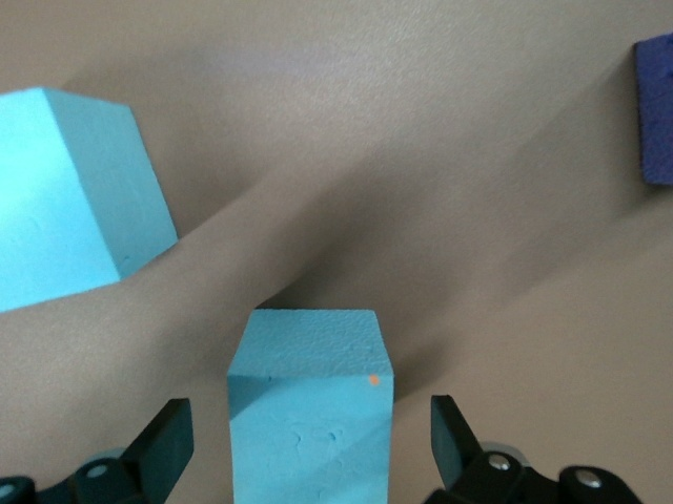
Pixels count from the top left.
Q: If the image were rotated 180 degrees, which side of the cyan block located at 309,377 would the cube located at 655,51 be on, left or right?
A: Left
Q: When shrinking the frame from the left edge only, which survives the crop longest, the cyan block located at 309,377 or the cube located at 655,51?
A: The cube
Q: A caption banner slides in from one edge of the photo. From which edge, bottom or top, must it come to cover the cyan block located at 309,377 before the cube located at 655,51?
A: Bottom
Q: With scissors working down from the picture's top, which of the cyan block located at 309,377 or the cube located at 655,51 do they reach first?
A: The cube
